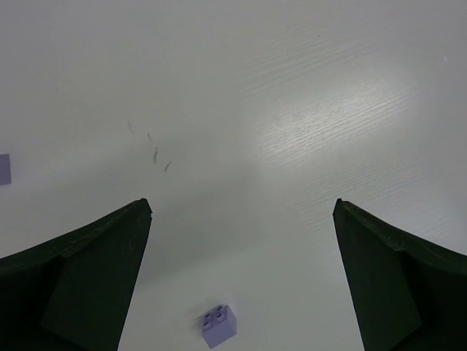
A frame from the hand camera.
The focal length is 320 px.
(1) Along the approach direction, how far is the purple cube past the fingertips (cm)?
Solution: 0.5 cm
(2) Can you confirm the purple cube lies to the right of the end effector?
Solution: no
